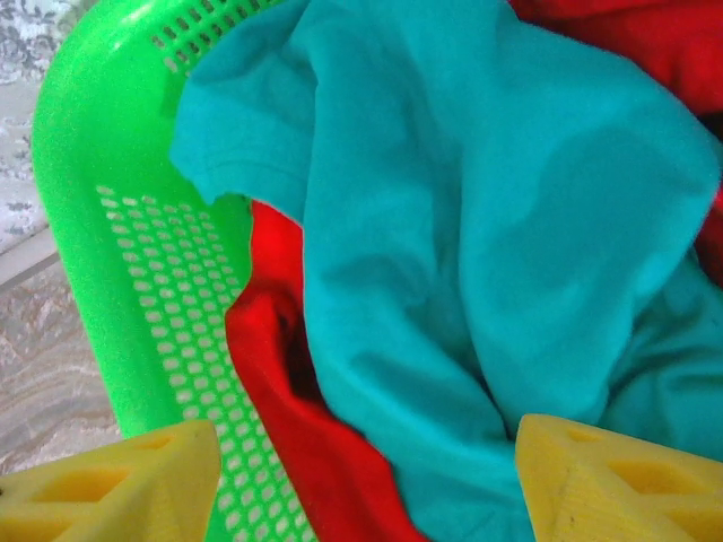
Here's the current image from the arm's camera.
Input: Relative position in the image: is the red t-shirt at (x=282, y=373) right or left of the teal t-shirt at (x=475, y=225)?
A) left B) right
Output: A
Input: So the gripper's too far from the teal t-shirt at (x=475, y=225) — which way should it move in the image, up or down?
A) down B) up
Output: B
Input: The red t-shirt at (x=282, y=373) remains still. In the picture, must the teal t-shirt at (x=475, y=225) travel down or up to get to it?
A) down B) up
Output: A
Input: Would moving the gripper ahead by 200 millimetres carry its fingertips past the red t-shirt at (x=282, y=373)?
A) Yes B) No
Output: A
